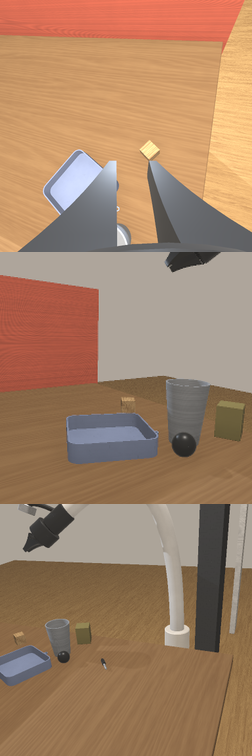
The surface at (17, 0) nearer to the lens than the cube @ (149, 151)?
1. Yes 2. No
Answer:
2
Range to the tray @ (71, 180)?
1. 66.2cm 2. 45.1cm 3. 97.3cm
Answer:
2
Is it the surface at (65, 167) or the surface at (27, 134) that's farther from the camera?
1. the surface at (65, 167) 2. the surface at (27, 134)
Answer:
2
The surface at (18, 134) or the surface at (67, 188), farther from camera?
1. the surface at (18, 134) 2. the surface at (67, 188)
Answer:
1
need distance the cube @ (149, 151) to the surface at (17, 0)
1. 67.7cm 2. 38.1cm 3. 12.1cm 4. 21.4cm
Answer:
1
